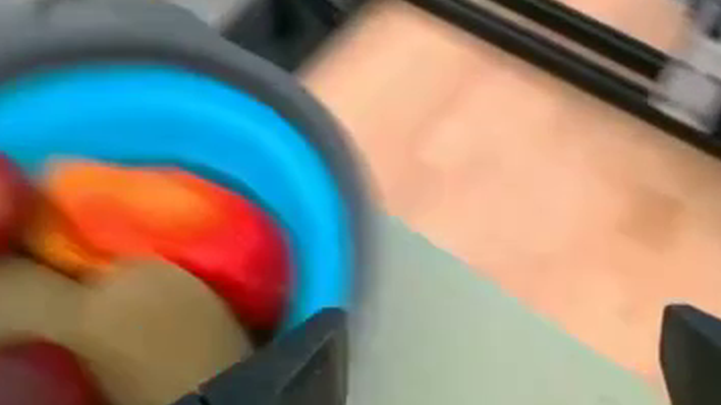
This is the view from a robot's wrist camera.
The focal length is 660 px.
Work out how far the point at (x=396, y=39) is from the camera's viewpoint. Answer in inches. 25
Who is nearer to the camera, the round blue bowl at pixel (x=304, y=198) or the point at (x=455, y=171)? round blue bowl at pixel (x=304, y=198)
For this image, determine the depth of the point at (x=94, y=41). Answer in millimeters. 290
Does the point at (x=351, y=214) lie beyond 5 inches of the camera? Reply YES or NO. YES.
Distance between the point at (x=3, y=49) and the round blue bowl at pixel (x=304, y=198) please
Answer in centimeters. 13
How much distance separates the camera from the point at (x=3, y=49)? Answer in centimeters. 29
